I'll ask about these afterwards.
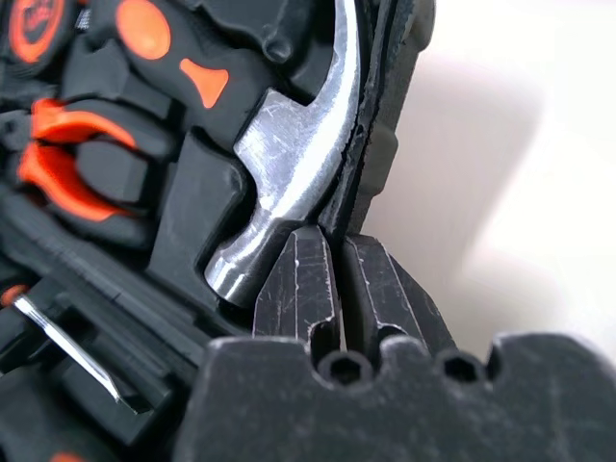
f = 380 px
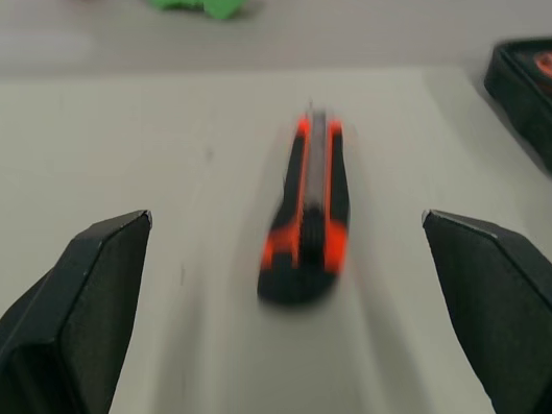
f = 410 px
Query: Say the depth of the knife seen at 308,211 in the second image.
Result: Approximately 18.5 cm
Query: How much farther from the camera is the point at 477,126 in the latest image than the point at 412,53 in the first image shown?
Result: 16.7 cm
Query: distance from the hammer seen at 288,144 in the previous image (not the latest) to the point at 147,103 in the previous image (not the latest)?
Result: Approximately 7.4 cm
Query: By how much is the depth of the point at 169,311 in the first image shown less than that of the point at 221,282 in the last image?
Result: 6.8 cm
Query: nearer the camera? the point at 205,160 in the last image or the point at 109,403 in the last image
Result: The point at 109,403 in the last image
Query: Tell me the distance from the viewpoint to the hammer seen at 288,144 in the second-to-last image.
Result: Approximately 9.4 cm
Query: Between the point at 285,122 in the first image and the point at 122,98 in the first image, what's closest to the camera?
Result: The point at 285,122 in the first image
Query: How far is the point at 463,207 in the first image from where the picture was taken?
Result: Approximately 15.4 cm
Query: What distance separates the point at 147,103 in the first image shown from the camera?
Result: Approximately 13.9 cm
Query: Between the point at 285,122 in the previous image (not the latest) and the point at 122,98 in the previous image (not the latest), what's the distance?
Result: Approximately 8.3 cm
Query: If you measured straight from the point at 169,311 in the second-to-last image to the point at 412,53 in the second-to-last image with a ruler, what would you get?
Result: Approximately 8.9 cm
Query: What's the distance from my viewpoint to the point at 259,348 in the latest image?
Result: Approximately 15.2 cm
